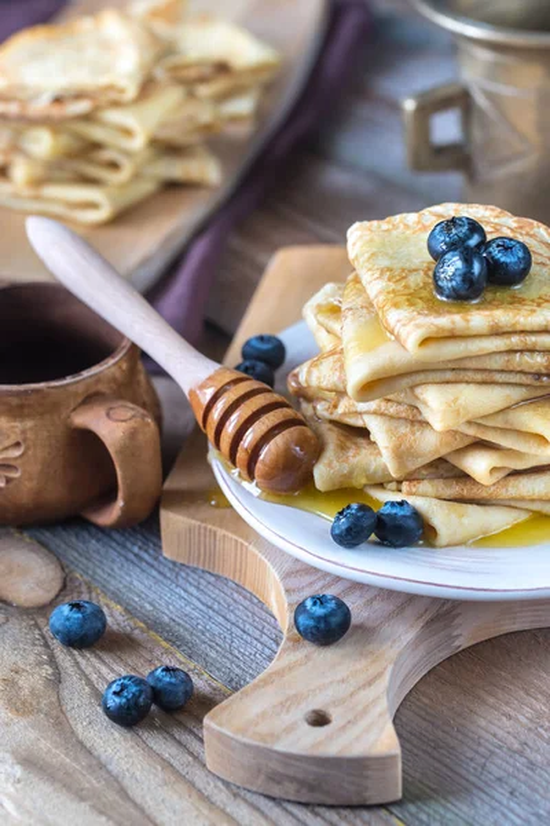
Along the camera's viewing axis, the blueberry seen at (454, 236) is 48.2 cm out.
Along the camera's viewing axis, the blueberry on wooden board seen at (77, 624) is 49.4 cm out.
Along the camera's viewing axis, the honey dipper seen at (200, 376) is 52.1 cm out.
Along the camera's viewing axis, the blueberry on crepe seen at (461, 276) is 46.9 cm out.
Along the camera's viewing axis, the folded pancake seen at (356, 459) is 49.9 cm out.
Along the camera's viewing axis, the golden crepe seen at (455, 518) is 48.3 cm out.
